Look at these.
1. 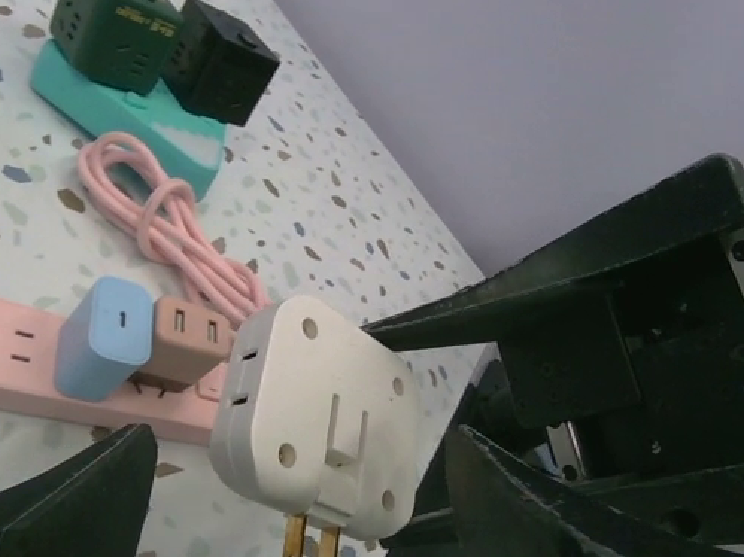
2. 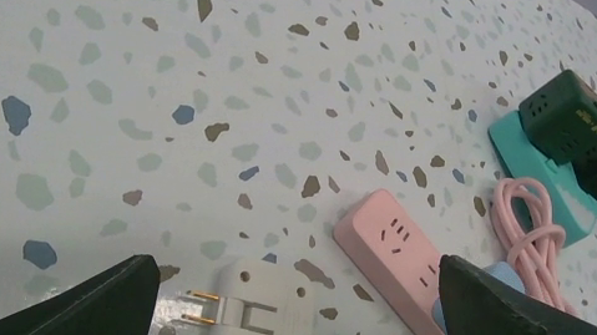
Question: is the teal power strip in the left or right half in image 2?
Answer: right

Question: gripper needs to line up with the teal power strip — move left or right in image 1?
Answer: left

